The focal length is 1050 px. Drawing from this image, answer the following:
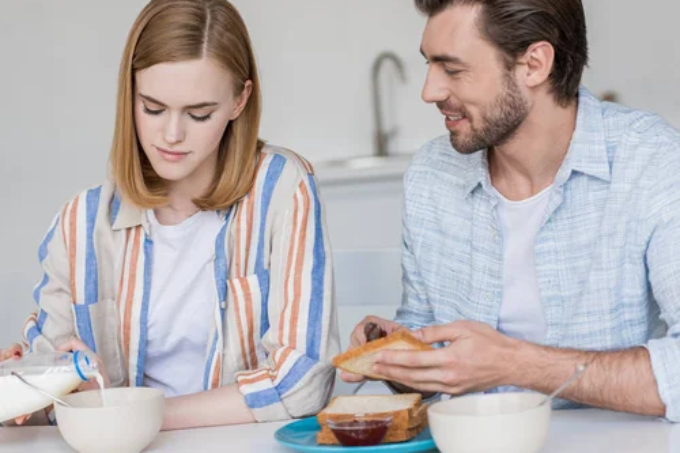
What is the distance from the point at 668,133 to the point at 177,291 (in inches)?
36.7

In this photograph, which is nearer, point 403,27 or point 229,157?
point 229,157

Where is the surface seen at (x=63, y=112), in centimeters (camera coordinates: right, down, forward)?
(-110, -45, 413)

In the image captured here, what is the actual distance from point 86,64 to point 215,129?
93.4 inches

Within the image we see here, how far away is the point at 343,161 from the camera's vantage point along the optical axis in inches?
148

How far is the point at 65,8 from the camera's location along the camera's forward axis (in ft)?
13.4

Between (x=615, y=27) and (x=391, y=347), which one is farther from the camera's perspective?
(x=615, y=27)

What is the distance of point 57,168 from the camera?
4.16m

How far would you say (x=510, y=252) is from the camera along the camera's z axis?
1949 millimetres

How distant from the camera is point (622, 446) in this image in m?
1.39

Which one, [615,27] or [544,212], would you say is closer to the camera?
[544,212]

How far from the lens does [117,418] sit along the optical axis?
1.45 metres

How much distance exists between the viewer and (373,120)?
3.73 metres

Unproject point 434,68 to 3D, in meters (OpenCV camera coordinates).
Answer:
(0.18, -0.29, 1.95)

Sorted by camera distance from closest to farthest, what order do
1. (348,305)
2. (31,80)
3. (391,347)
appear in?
(391,347) → (348,305) → (31,80)

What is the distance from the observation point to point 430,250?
2.06 metres

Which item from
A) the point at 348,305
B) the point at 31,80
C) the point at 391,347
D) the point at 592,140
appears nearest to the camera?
the point at 391,347

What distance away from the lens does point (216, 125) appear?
6.21ft

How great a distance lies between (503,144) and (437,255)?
0.25 m

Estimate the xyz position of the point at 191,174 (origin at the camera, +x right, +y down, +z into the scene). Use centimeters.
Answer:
(-29, -10, 202)

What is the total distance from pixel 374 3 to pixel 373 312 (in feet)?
3.64

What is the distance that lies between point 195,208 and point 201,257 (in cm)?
10

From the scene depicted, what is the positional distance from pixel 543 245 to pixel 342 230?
1954 mm
